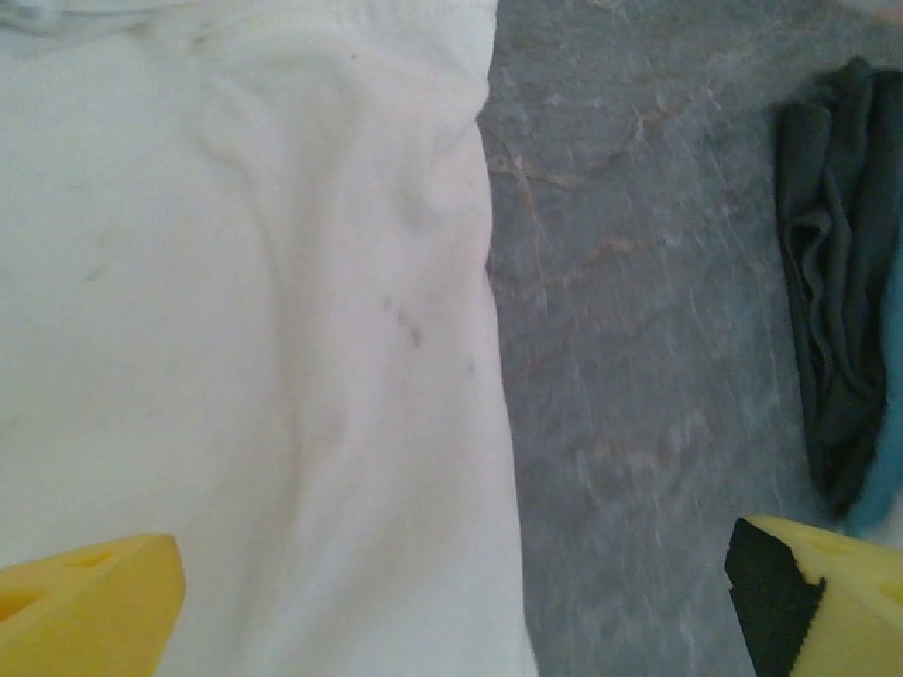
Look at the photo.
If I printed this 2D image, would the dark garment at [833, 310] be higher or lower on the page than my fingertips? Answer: The dark garment at [833, 310] is higher in the 2D image.
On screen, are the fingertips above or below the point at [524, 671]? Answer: The fingertips appear above the point at [524, 671] in the picture.
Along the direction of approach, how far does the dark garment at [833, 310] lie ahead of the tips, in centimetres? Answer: The dark garment at [833, 310]: 18.5 cm.
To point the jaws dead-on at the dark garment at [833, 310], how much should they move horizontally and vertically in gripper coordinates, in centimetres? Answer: Go 18.8 cm right and 3.4 cm down.
